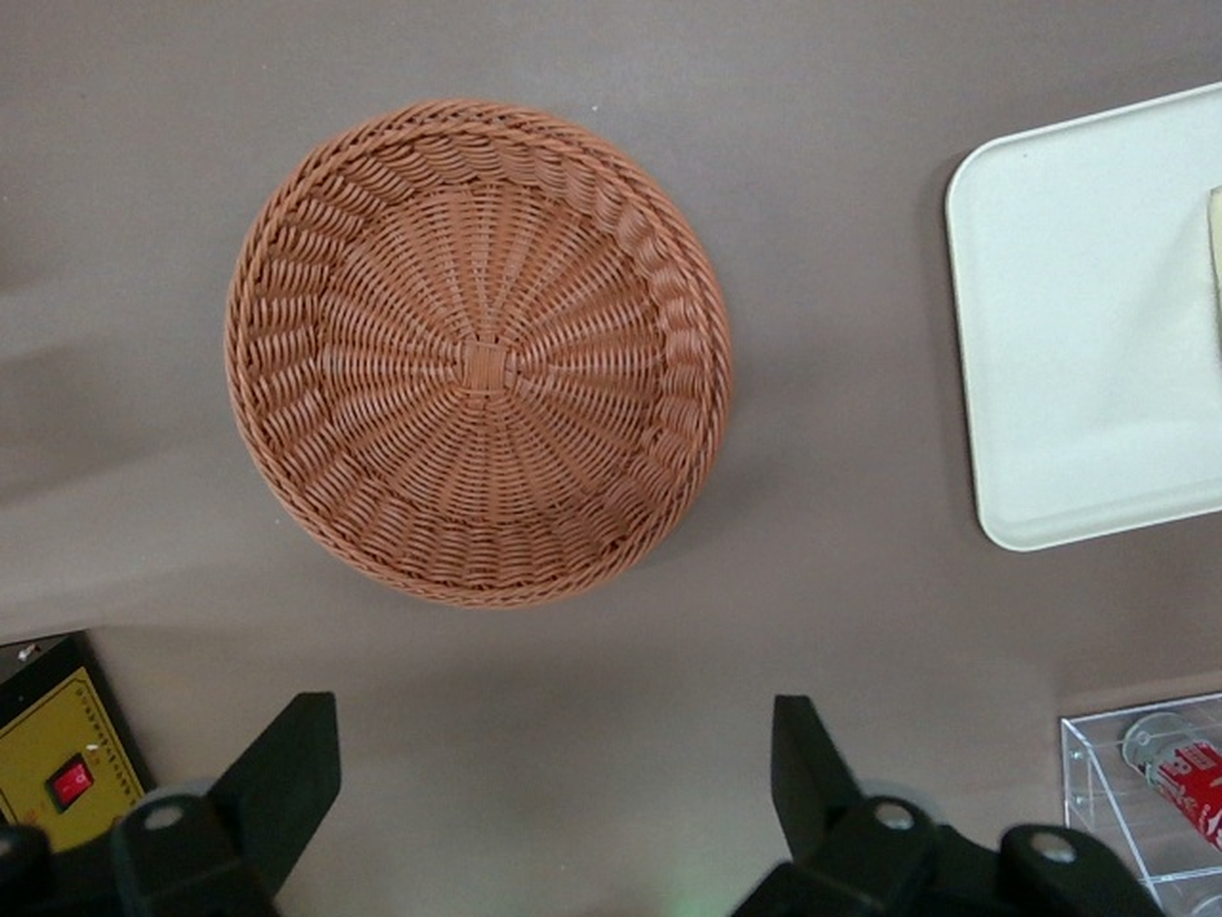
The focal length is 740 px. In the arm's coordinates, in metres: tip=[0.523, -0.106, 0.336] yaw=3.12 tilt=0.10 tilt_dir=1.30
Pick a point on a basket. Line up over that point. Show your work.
Basket: pixel (480, 352)
Spot straight below the gripper: (606, 418)
Offset right in the picture ≈ -0.077 m
Offset up in the picture ≈ 0.043 m
Picture right, in the arm's axes = (cos(yaw), sin(yaw)) = (cos(3.12), sin(3.12)) = (-1.000, 0.022)
Picture up, in the arm's axes = (-sin(yaw), cos(yaw)) = (-0.022, -1.000)
Move = offset right · picture right + offset up · picture up = -0.077 · (-1.000, 0.022) + 0.043 · (-0.022, -1.000) = (0.076, -0.045) m
New position = tip + move = (0.523, -0.106) + (0.076, -0.045) = (0.599, -0.151) m
Distance to move = √(0.076² + (-0.045)²) = 0.088 m
Lined up before the move (within 0.02 m)? 0.088 ≥ 0.02, so no
